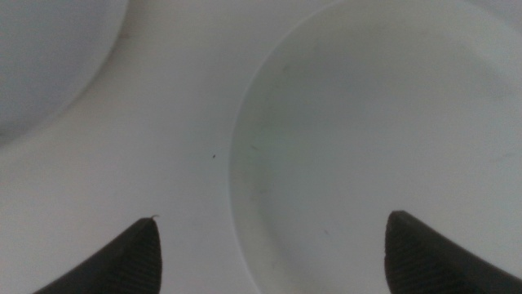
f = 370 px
What's the sideways correction so the jaws line up with the white bowl at pixel (x=383, y=140)?
Answer:
58mm right
How far ahead along the tool axis is the white bowl at pixel (x=383, y=140) from the TCP?
Answer:
76mm
